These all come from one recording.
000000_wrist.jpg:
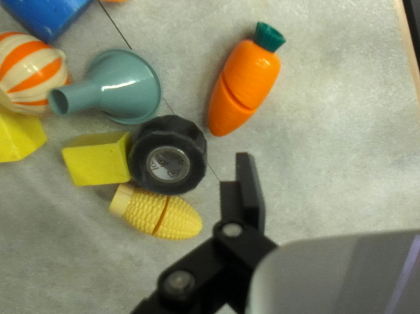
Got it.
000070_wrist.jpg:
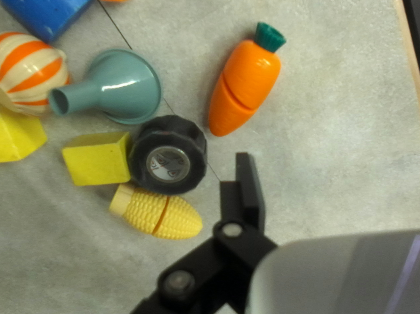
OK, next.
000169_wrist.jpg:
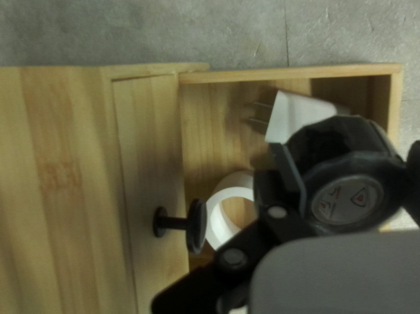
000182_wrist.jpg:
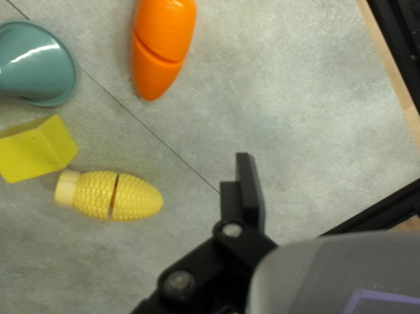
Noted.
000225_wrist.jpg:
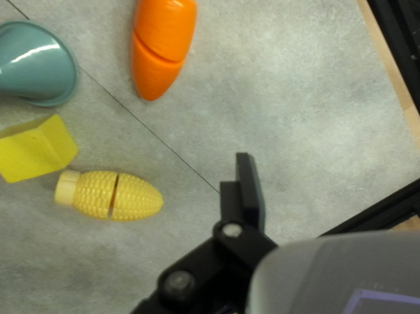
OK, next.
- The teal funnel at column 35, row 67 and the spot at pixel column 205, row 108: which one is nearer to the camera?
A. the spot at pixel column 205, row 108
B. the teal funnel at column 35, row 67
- B.
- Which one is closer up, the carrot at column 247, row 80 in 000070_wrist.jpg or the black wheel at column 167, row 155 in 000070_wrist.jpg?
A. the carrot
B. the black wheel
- A.
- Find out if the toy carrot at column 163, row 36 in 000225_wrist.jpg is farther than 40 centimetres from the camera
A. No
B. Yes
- A.
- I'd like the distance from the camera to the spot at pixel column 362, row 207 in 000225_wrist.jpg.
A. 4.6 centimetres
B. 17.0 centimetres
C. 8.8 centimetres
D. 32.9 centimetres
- D.
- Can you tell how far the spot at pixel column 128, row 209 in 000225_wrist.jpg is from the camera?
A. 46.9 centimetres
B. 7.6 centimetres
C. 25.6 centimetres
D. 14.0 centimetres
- C.
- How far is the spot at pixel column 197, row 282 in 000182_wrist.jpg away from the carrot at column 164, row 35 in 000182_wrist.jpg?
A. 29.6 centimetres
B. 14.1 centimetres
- B.
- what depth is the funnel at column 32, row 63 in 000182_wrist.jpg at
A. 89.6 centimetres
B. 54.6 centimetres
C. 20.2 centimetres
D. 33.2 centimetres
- C.
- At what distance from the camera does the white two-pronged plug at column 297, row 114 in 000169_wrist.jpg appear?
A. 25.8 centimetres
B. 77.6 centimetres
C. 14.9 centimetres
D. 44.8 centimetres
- A.
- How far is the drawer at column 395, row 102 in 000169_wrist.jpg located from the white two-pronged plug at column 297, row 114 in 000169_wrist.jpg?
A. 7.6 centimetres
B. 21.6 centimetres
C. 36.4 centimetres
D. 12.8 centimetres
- A.
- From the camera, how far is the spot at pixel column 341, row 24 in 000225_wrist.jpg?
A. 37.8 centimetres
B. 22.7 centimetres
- B.
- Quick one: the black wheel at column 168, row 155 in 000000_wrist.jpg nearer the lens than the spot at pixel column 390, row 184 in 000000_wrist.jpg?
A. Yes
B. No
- A.
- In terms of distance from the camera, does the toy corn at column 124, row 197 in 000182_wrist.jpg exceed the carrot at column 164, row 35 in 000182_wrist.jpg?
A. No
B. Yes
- B.
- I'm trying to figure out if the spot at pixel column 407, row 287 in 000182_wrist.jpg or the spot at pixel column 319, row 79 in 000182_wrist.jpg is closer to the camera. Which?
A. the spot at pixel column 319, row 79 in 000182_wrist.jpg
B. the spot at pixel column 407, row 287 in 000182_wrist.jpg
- B.
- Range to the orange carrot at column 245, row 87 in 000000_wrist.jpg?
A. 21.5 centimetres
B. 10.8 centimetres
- A.
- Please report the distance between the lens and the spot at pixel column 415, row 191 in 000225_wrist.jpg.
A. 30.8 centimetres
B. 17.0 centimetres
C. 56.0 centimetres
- A.
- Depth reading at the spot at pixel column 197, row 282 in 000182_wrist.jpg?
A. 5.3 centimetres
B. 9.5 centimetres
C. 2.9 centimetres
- B.
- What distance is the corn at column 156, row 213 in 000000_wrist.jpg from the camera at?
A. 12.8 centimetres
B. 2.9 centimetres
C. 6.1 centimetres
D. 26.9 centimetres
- D.
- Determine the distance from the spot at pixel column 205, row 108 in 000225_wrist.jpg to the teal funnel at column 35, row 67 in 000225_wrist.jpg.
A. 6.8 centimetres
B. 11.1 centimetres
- B.
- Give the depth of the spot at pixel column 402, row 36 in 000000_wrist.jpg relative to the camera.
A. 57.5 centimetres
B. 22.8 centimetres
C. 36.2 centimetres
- B.
